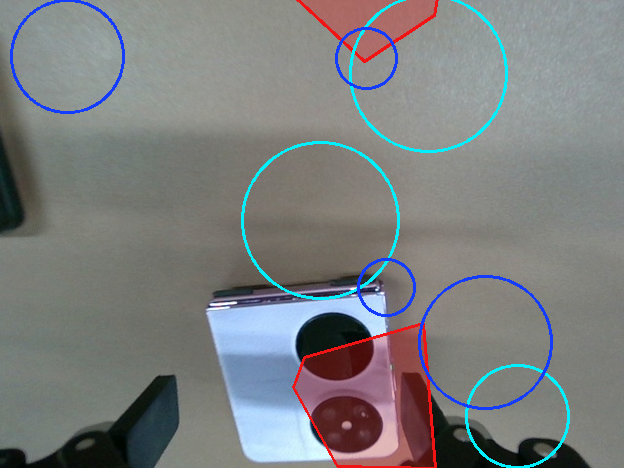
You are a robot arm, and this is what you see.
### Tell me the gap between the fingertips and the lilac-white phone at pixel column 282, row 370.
0.6 centimeters

